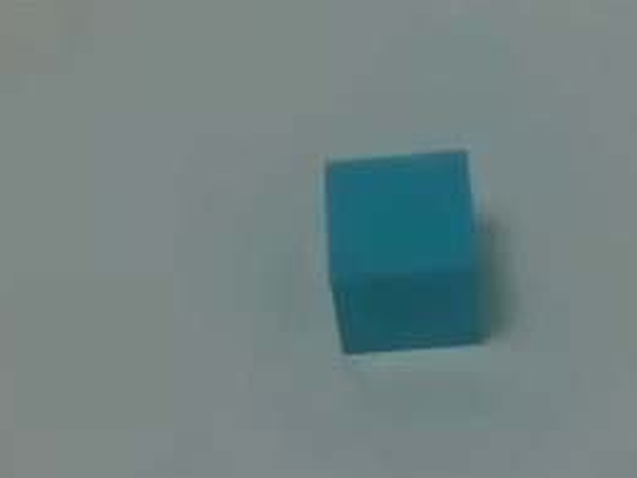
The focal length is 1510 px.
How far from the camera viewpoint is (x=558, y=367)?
42.8cm

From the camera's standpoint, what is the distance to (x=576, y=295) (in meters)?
0.443

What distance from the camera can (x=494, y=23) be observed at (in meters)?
0.517

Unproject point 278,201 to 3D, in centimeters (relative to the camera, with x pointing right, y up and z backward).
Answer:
(-1.3, 1.2, -47.5)

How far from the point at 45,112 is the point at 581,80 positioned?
0.586 ft

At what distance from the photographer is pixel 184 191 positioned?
1.580ft

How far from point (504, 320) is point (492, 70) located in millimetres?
102

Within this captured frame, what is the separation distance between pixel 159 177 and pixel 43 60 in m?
0.071

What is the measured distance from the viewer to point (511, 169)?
47.5cm

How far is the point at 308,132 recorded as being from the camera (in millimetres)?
493

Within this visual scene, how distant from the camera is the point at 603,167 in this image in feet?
1.551

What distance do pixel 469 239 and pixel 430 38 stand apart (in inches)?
4.99

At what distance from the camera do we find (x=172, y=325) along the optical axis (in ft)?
1.474

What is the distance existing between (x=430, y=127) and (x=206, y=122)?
0.074 meters

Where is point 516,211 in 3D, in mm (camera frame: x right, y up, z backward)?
(61, 8, -465)

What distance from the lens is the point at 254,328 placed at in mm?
446

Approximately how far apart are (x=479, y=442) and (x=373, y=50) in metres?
0.157

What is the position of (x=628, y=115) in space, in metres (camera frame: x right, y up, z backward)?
(0.100, 0.040, -0.485)
